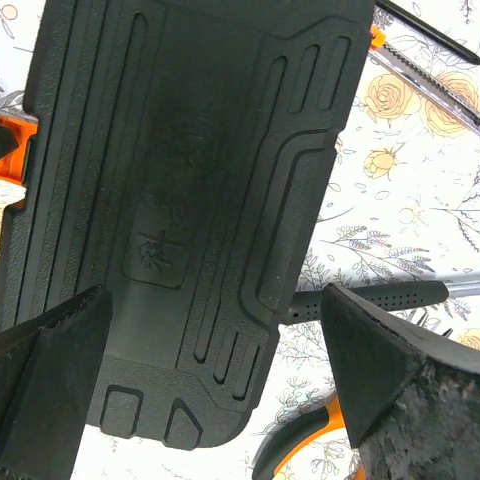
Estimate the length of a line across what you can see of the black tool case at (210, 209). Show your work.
True span ≈ 13.0 cm
Opposite edges: (26, 167), (311, 233)
Span in pixels = √((311 - 26)² + (233 - 167)²) = 293 px
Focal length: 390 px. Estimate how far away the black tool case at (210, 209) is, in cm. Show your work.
Depth = focal length × true span / span in pixels = 390 × 13.0 / 293 = 17.3 cm
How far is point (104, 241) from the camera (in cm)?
17.5
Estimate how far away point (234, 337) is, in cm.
18.5
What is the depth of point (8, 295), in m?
0.176
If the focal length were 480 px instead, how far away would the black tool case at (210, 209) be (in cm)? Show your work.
Depth = focal length × true span / span in pixels = 480 × 13.0 / 293 = 21.3 cm
